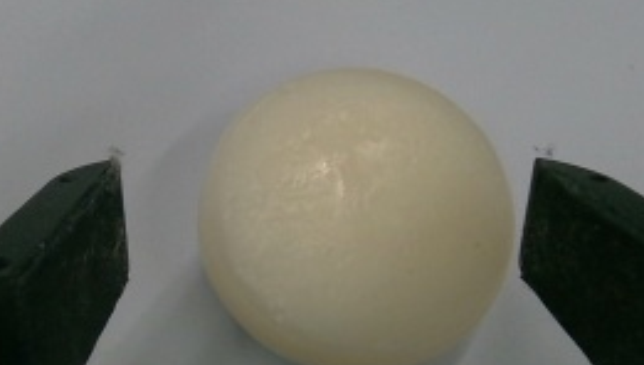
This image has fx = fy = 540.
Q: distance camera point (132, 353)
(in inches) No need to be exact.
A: The camera is 5 inches from point (132, 353).
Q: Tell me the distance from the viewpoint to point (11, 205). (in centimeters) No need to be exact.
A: About 13 centimeters from the camera.
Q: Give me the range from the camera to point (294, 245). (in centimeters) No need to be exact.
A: I'd estimate 10 centimeters.
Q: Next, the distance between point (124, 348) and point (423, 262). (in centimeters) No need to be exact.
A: That's roughly 7 centimeters.
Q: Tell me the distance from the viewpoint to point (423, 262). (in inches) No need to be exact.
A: I'd estimate 4 inches.
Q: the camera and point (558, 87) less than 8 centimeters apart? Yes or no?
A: No
